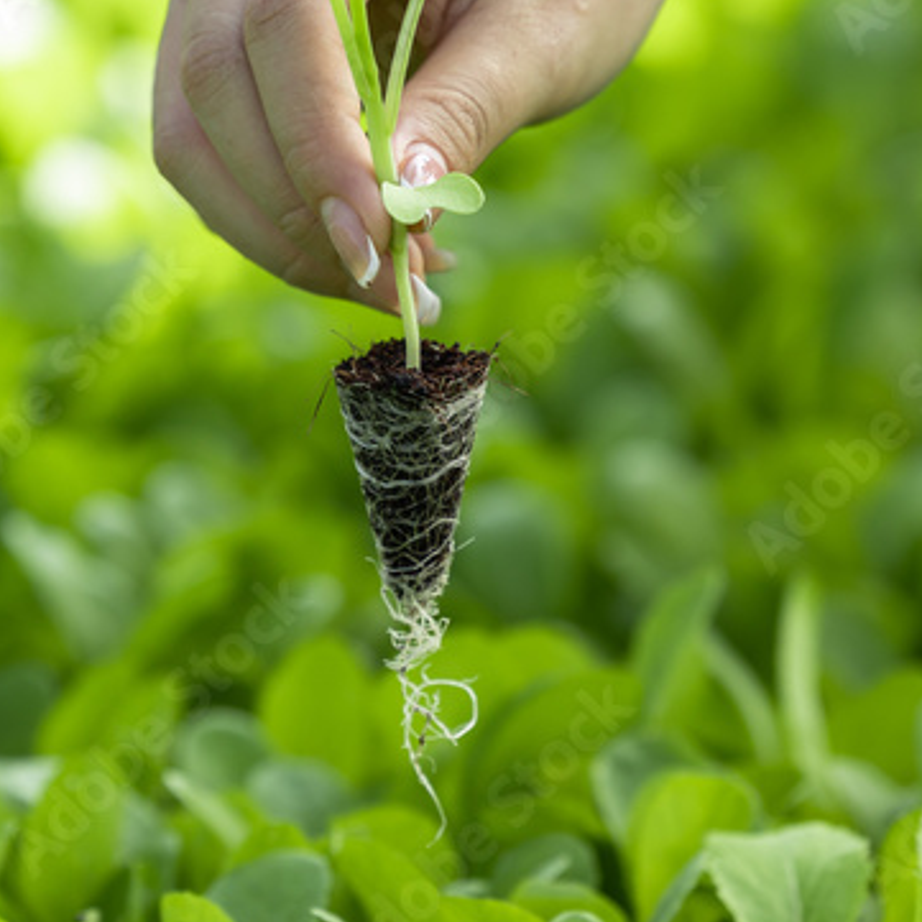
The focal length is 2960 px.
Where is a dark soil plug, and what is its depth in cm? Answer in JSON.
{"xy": [415, 504], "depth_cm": 51.5}
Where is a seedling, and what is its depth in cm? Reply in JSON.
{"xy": [432, 379], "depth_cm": 49.9}
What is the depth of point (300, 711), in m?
0.64
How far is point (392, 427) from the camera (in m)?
0.50
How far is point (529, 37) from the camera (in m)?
0.53
